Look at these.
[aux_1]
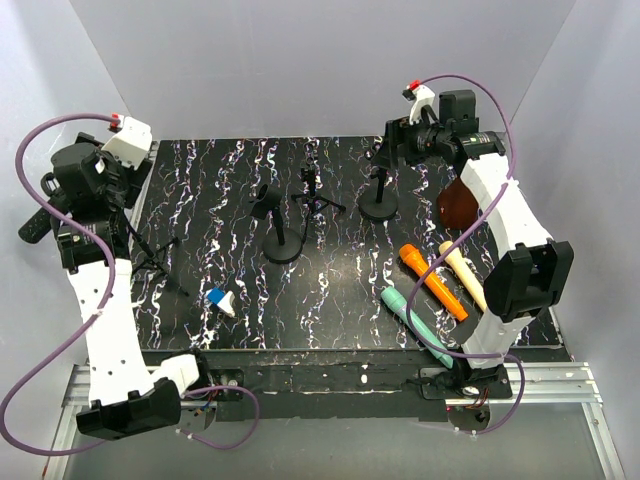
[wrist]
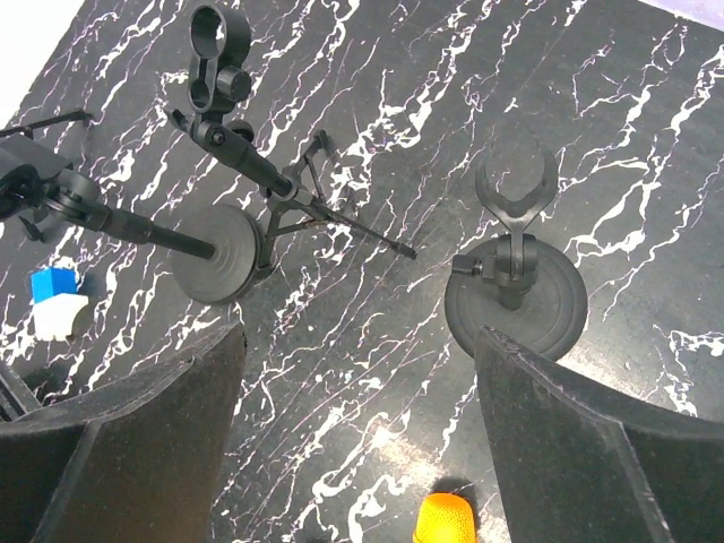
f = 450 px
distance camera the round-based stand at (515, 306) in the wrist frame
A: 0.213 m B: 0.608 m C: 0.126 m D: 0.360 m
D
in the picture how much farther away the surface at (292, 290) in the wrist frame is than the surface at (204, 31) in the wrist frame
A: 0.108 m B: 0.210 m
B
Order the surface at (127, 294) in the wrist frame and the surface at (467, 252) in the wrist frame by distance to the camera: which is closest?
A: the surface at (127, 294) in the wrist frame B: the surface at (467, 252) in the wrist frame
B
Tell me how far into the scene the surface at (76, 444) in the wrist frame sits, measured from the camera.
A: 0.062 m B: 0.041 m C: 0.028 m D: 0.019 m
A
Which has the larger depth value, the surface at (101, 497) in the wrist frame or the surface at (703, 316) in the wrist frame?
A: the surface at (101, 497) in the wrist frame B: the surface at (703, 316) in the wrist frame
B
